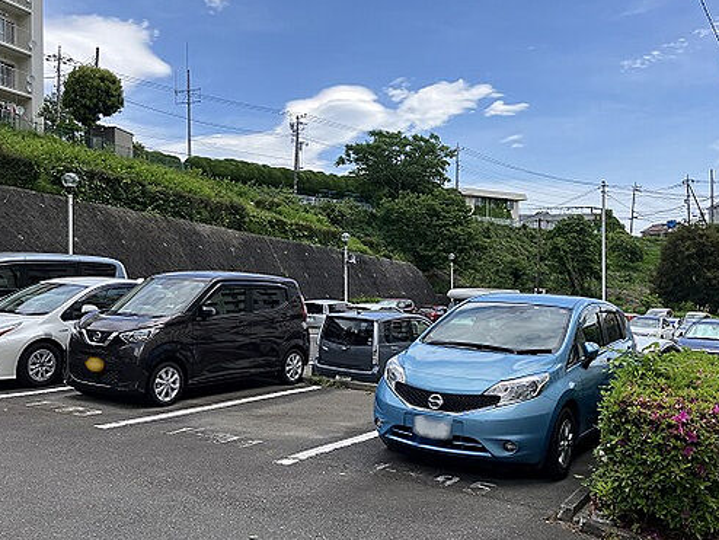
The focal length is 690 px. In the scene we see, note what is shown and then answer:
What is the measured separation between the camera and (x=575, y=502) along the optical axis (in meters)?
5.05

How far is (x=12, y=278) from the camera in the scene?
11.4 metres

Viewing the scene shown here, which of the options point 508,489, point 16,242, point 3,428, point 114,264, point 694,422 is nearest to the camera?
point 694,422

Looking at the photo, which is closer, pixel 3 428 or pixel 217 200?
pixel 3 428

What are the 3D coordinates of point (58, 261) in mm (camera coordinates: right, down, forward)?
(-5257, -152, 12097)

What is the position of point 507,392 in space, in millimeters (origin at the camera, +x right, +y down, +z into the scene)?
(1214, 1005, 5602)

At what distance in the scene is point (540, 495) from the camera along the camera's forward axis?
5.45 meters

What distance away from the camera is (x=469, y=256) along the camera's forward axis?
156ft

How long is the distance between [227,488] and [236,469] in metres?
0.52

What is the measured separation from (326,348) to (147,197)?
1806 cm

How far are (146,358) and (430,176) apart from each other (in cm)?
4840

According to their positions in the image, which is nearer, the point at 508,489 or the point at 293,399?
the point at 508,489

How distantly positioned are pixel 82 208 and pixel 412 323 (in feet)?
51.5

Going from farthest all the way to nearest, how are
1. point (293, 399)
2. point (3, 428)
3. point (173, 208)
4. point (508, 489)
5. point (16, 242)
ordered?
point (173, 208), point (16, 242), point (293, 399), point (3, 428), point (508, 489)

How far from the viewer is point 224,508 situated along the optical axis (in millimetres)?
4821

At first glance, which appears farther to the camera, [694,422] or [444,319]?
[444,319]

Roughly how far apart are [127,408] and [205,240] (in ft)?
67.5

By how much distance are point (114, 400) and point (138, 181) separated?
19.4m

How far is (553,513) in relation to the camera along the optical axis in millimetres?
5040

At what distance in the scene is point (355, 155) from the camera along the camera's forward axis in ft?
187

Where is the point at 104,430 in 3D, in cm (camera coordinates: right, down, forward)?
(-262, 164, 706)

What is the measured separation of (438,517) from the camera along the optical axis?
483 cm

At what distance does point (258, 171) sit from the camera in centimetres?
5376
